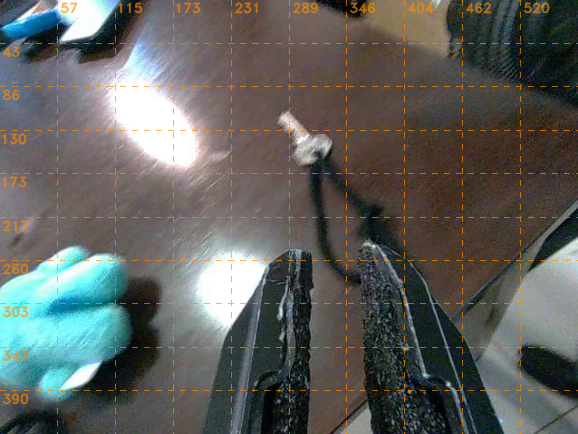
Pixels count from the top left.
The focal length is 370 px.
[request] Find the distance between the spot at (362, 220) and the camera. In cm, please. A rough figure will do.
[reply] 20
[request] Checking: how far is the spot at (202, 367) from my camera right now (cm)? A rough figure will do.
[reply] 20
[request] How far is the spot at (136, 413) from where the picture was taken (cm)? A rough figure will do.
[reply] 20
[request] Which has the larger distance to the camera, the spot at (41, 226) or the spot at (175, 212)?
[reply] spot at (41, 226)
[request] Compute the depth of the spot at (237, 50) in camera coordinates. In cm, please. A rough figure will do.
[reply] 33
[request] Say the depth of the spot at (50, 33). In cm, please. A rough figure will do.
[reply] 51
